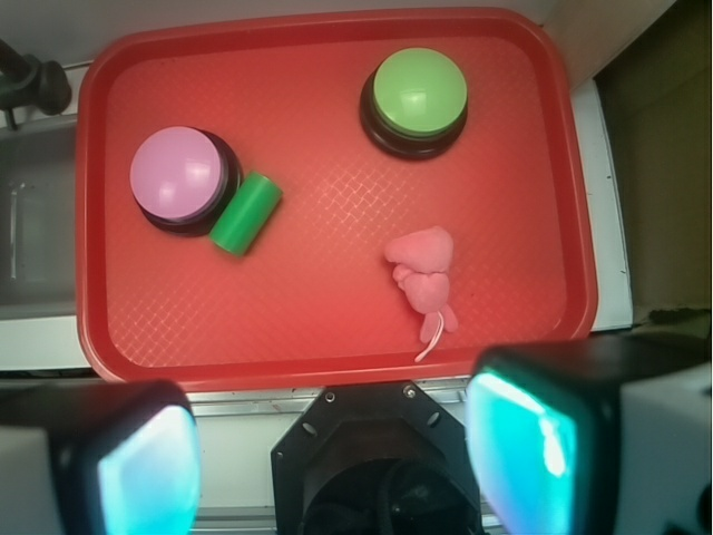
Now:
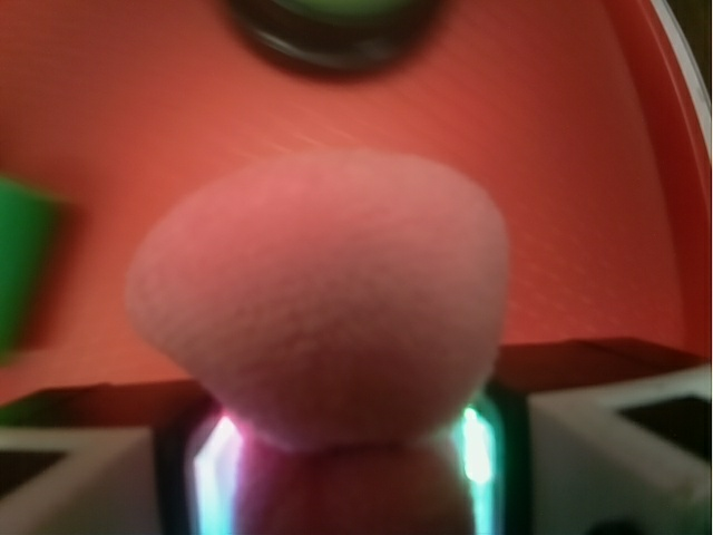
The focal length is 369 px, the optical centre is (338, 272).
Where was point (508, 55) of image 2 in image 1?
[490, 158]
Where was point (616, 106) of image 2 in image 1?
[540, 187]
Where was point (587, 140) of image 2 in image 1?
[521, 201]
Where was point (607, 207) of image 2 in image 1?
[526, 233]
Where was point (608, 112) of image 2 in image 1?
[535, 189]
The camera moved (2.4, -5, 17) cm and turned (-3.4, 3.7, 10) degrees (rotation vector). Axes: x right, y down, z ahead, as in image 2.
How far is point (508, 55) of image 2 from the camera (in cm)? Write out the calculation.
Match in image 1: (490, 158)
Lens distortion: too large to triangulate
Depth by eye ≈ 13.0 cm
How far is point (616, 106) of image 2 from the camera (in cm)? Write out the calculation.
Match in image 1: (540, 187)
Lens distortion: too large to triangulate
Depth by eye ≈ 13.4 cm
